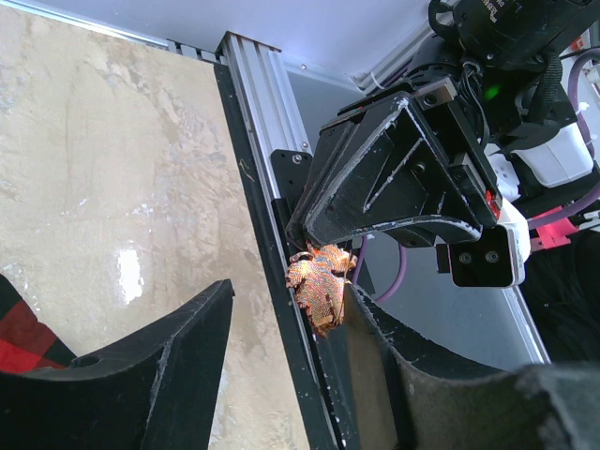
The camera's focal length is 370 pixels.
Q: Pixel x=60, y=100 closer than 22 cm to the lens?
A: nope
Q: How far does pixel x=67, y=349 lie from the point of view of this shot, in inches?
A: Around 10.6 in.
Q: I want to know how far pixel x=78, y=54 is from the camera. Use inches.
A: Estimated at 15.0 in.
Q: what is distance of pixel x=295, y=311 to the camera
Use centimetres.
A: It's 43.5 cm away.
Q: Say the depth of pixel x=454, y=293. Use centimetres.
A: 62.3 cm, roughly.
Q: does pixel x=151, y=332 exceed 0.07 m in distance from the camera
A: yep
